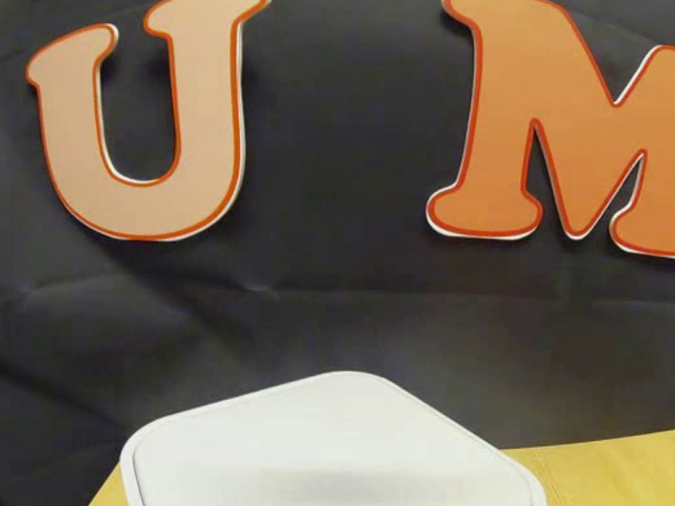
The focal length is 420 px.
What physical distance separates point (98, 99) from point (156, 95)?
0.254ft

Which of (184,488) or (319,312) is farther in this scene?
(319,312)

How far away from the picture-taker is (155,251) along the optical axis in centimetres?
43.7

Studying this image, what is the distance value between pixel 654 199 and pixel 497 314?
245 millimetres

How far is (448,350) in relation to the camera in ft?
1.52

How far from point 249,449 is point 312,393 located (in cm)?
8.2

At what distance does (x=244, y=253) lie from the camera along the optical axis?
42.3 centimetres

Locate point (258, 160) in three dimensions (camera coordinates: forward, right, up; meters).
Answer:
(0.382, -0.073, 0.101)

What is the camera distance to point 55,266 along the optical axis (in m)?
0.44

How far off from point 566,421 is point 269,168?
575 mm

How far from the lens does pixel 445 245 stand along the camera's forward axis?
408 millimetres

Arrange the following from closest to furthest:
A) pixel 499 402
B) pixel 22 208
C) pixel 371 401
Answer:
pixel 371 401, pixel 22 208, pixel 499 402

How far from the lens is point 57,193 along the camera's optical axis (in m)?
0.42

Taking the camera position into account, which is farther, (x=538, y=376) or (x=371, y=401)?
(x=538, y=376)

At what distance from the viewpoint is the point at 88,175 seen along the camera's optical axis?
16.09 inches

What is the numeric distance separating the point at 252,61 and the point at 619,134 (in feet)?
1.20

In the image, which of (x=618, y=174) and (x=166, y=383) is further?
(x=166, y=383)

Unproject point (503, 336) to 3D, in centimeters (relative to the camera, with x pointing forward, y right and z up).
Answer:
(45.2, 19.5, -10.6)

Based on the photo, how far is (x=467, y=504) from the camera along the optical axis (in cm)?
17.4

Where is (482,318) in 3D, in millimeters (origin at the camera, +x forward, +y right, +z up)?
(442, 162, -79)

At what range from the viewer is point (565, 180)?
1.220 ft

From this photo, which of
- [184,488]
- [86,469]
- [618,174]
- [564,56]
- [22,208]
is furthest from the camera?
[86,469]

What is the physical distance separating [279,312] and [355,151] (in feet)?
0.69
